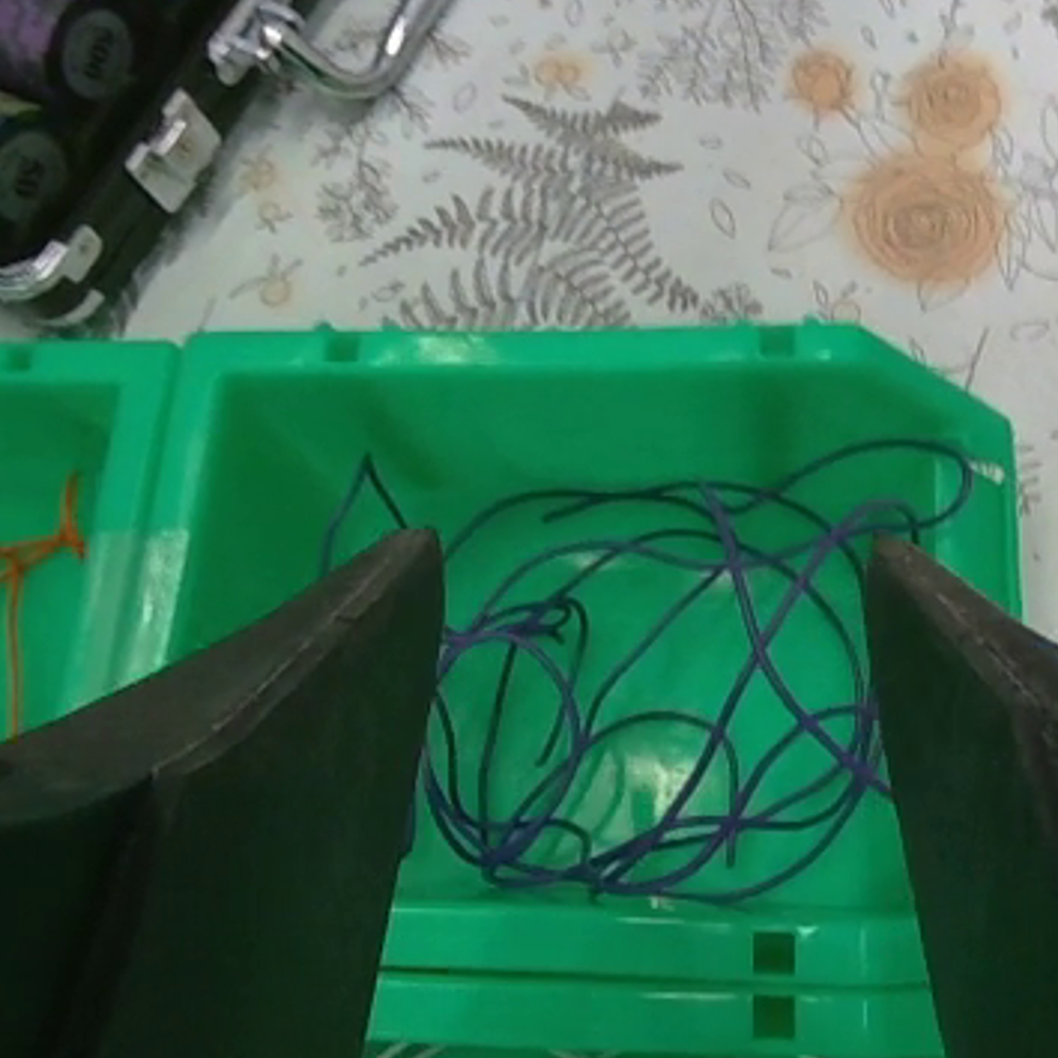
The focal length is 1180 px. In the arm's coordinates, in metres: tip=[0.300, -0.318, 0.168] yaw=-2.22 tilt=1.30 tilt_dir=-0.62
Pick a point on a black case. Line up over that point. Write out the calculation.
Black case: at (225, 43)
Going straight down, the gripper lands at: (708, 738)
Offset right in the picture ≈ -0.136 m
Offset up in the picture ≈ 0.189 m
Picture right, in the arm's axes = (cos(yaw), sin(yaw)) = (cos(-2.22), sin(-2.22)) = (-0.605, -0.797)
Picture up, in the arm's axes = (-sin(yaw), cos(yaw)) = (0.797, -0.605)
Move = offset right × picture right + offset up × picture up = -0.136 × (-0.605, -0.797) + 0.189 × (0.797, -0.605) = (0.233, -0.006) m
Target = tip + move = (0.300, -0.318) + (0.233, -0.006) = (0.533, -0.324) m
Length of the move = √(0.233² + (-0.006)²) = 0.233 m
Lined up to begin with (within 0.02 m)? 0.233 ≥ 0.02, so no
